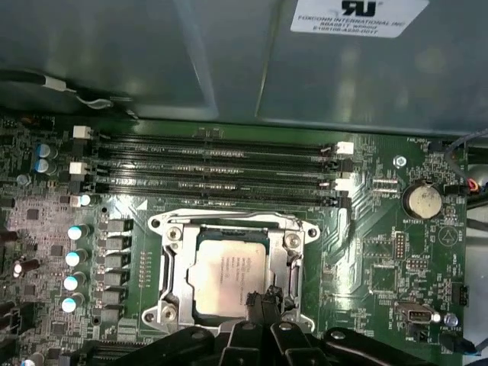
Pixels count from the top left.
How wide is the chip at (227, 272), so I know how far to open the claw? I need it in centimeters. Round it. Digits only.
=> 4
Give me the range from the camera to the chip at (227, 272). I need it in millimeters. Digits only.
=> 175
